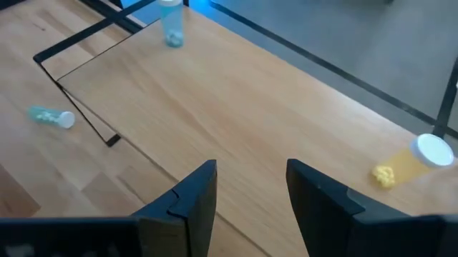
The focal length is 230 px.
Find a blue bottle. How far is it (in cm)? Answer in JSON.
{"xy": [170, 21], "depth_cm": 26.0}
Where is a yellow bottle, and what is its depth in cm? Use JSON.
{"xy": [414, 160], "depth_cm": 17.6}
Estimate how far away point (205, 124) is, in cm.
23.5
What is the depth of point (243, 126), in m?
0.238
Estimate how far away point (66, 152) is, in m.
0.354
